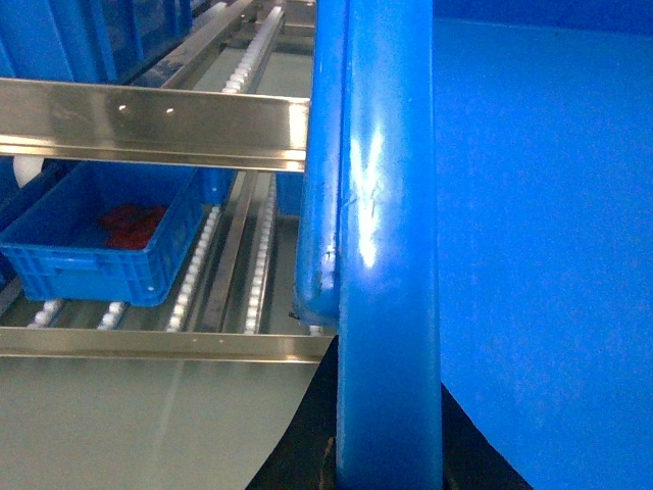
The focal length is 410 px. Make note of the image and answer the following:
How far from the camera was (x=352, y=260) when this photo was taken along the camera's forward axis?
0.067 metres

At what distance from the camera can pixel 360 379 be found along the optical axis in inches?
2.47

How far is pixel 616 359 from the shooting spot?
226mm

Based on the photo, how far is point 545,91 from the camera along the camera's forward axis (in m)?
0.261

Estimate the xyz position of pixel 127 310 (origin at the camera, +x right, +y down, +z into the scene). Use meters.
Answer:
(-0.516, 0.139, 1.014)

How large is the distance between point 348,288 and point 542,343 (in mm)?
195

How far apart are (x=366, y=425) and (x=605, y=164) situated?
264 mm

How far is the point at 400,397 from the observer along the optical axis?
0.062m

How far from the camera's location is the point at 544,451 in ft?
0.665

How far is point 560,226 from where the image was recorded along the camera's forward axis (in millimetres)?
241

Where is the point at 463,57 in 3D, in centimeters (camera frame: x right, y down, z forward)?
(8.0, -12.5, 26.2)

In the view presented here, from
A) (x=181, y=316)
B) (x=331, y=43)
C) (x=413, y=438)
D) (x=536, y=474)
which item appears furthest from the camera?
(x=181, y=316)

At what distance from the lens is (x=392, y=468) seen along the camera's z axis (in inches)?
2.41

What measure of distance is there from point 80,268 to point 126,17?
57.2 centimetres

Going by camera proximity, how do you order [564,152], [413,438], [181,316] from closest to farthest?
1. [413,438]
2. [564,152]
3. [181,316]

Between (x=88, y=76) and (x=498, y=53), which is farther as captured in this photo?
(x=88, y=76)

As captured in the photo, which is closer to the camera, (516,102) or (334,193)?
(334,193)

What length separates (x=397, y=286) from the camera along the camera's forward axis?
2.57 inches

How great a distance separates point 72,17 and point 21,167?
2.839 feet

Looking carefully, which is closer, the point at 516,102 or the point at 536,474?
the point at 536,474

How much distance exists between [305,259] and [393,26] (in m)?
0.046

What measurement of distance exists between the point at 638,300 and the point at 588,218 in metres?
0.055

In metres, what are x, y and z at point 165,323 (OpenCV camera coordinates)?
(-0.413, 0.167, 0.997)
